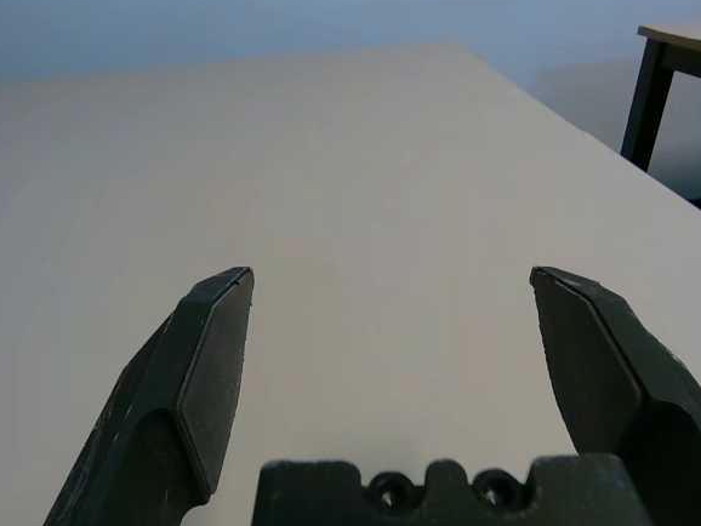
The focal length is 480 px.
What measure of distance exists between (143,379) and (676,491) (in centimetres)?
8.8

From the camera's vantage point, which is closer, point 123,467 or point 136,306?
point 123,467

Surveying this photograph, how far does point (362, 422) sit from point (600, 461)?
177mm

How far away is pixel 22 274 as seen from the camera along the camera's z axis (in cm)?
36.2

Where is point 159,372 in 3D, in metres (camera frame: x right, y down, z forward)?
(-0.032, 0.019, 0.081)

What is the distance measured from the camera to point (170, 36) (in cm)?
85.8

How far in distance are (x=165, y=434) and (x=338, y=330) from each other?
0.688 feet

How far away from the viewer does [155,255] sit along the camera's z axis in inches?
14.76

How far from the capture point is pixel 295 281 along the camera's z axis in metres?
0.330

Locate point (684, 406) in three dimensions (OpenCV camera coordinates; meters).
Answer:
(0.053, 0.023, 0.074)

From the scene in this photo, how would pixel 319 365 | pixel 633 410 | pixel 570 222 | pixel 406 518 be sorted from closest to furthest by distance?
pixel 406 518
pixel 633 410
pixel 319 365
pixel 570 222

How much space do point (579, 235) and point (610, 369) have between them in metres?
0.303

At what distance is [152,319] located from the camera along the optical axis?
0.307m

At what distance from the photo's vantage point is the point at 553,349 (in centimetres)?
11.3

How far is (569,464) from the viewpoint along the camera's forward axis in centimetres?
6.1

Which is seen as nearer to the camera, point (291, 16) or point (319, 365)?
point (319, 365)

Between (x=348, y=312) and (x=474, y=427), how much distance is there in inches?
4.20

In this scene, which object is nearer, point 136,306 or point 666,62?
point 136,306

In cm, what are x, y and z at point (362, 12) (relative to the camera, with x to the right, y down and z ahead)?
(2.2, -48.7, 91.3)

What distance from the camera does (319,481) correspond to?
0.060 m

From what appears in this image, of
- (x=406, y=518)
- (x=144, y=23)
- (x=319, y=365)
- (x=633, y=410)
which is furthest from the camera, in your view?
(x=144, y=23)

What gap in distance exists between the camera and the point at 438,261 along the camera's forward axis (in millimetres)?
340

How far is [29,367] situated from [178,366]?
0.831 feet
